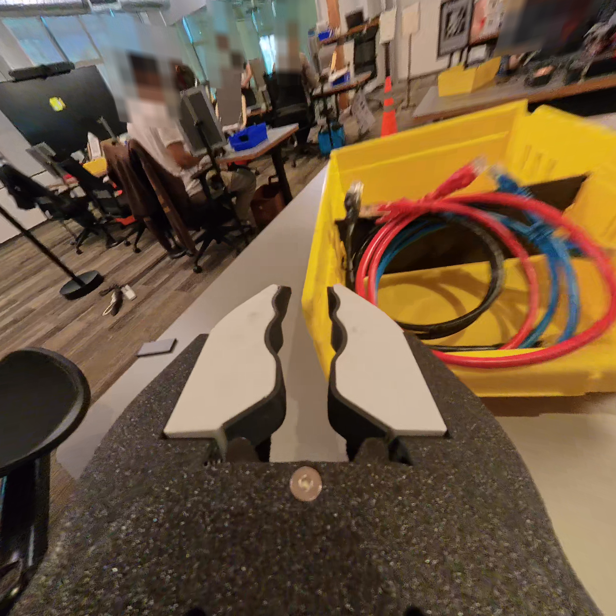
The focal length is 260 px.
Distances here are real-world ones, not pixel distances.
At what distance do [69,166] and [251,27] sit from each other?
495.1 centimetres

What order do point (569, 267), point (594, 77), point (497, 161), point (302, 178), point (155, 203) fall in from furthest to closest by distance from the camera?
point (302, 178)
point (155, 203)
point (594, 77)
point (497, 161)
point (569, 267)

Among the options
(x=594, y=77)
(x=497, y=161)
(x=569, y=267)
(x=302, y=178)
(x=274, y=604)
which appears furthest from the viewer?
(x=302, y=178)

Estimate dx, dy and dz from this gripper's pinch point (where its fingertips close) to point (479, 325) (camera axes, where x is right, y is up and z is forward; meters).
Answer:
(0.143, -0.024, 0.071)

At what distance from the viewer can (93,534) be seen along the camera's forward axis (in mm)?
46

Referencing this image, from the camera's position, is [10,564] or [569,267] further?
[569,267]

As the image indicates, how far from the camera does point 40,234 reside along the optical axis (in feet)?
13.805

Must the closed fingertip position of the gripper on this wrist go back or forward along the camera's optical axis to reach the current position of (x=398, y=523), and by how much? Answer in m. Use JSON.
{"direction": "back", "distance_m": 0.099}

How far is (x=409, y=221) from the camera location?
22.0 centimetres

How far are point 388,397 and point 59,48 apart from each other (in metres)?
7.528

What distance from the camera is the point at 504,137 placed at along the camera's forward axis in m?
0.294

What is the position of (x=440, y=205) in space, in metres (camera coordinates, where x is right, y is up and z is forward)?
(0.105, 0.081, 0.204)

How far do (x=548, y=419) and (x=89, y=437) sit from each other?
369 millimetres

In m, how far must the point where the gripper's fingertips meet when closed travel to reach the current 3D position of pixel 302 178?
3.559

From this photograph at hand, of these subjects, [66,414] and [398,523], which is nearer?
[398,523]

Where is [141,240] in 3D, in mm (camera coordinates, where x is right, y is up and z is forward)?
(-2055, 831, 3180)

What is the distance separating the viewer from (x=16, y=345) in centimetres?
212.5

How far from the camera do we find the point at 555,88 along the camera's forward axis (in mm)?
1126

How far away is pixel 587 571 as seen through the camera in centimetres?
11.9

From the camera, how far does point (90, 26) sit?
15.029 ft

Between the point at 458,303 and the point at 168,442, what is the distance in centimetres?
24.9

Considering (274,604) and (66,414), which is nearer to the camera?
(274,604)

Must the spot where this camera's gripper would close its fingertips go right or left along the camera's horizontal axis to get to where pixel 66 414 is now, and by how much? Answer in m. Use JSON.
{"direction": "left", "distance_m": 0.164}

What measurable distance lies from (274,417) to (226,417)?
1.4cm

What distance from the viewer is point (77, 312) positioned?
2257mm

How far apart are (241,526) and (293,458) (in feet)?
0.518

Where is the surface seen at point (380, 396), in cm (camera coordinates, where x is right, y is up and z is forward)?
(2.0, -2.4, 7.1)
